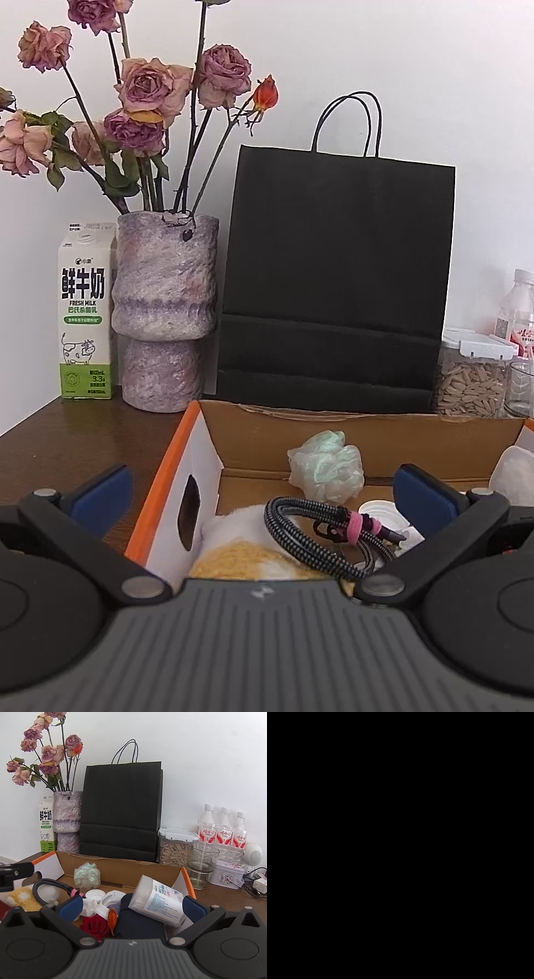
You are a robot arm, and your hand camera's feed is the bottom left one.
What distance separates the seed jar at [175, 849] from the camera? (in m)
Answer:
0.432
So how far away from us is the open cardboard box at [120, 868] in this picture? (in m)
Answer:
0.350
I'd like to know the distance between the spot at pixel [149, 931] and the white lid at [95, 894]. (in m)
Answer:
0.152
